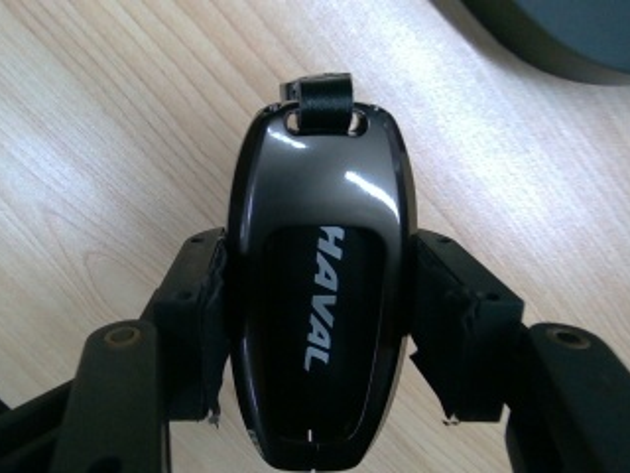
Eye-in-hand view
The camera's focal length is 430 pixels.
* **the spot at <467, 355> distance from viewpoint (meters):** 0.075
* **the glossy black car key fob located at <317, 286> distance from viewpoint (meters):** 0.091
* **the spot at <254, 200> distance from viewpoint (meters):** 0.087
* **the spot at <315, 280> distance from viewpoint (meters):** 0.090
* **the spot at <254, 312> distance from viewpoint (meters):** 0.092
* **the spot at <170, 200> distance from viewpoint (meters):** 0.192
